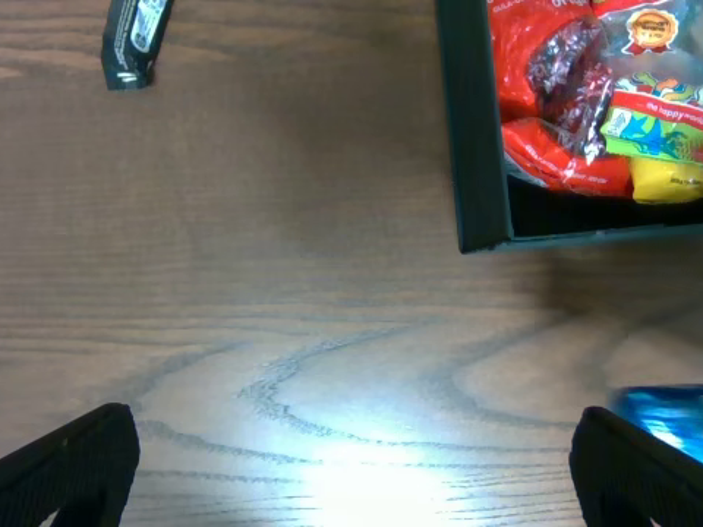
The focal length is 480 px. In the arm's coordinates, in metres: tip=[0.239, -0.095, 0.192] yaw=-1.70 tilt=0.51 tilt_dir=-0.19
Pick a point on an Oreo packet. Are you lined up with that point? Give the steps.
Oreo packet: at (128, 66)
Going straight down, the gripper lands at: (337, 337)
Offset right in the image ≈ -0.128 m
Offset up in the image ≈ 0.162 m
Image right, in the arm's axes = (cos(yaw), sin(yaw)) = (cos(-1.70), sin(-1.70)) = (-0.129, -0.992)
Image up, in the arm's axes = (-sin(yaw), cos(yaw)) = (0.992, -0.129)
Move = offset right · image right + offset up · image up = -0.128 · (-0.129, -0.992) + 0.162 · (0.992, -0.129) = (0.177, 0.106) m
Target = tip + move = (0.239, -0.095) + (0.177, 0.106) = (0.416, 0.011) m
Distance to move = √(0.177² + 0.106²) = 0.206 m
Lined up (within 0.02 m)? 0.206 ≥ 0.02, so no
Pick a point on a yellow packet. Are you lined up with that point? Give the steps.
Yellow packet: at (667, 182)
Going straight down, the gripper lands at: (337, 337)
Offset right in the image ≈ 0.179 m
Offset up in the image ≈ 0.091 m
Image right, in the arm's axes = (cos(yaw), sin(yaw)) = (cos(-1.70), sin(-1.70)) = (-0.129, -0.992)
Image up, in the arm's axes = (-sin(yaw), cos(yaw)) = (0.992, -0.129)
Move = offset right · image right + offset up · image up = 0.179 · (-0.129, -0.992) + 0.091 · (0.992, -0.129) = (0.067, -0.189) m
Target = tip + move = (0.239, -0.095) + (0.067, -0.189) = (0.306, -0.284) m
Distance to move = √(0.067² + (-0.189)²) = 0.201 m
Lined up (within 0.02 m)? 0.201 ≥ 0.02, so no
